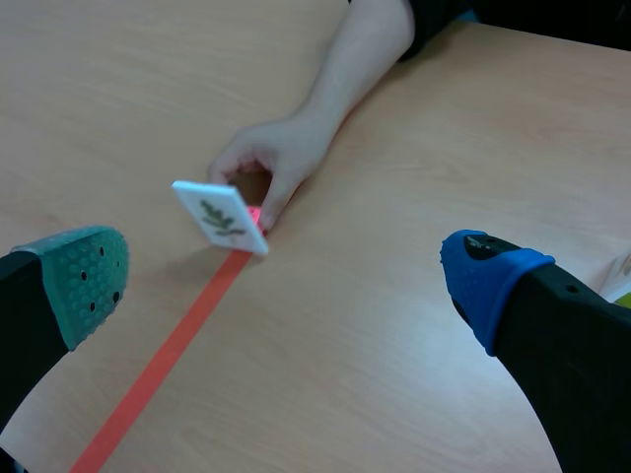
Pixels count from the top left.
Q: Work out how far pixel (73, 262) is from the card at (221, 218). I need it in centimeters. Tell me briefly.
A: ~24.4 cm
Q: what depth is pixel (73, 262) at
I need it in centimeters. Tell me briefly.
A: Roughly 10.1 cm from the viewpoint.
Q: Looking at this photo, what's the depth of the card at (221, 218) in centimeters? Answer in a sentence.
A: That's 34.3 cm.
Q: please estimate depth for pixel (305, 332)
I need it in centimeters. Tell me briefly.
A: About 34.8 cm from the camera.
Q: How far apart, point to point, are pixel (222, 350) and pixel (18, 211) in centimeters? Answer in a sentence.
A: That's roughly 30.3 cm.
Q: Not the pixel distance, the real one: how far is pixel (305, 332) from pixel (407, 446) in centimeters? Answer in a sentence.
A: My estimate is 12.4 cm.
Q: please estimate depth for pixel (222, 350)
I need it in centimeters. Tell me briefly.
A: About 34.3 cm.
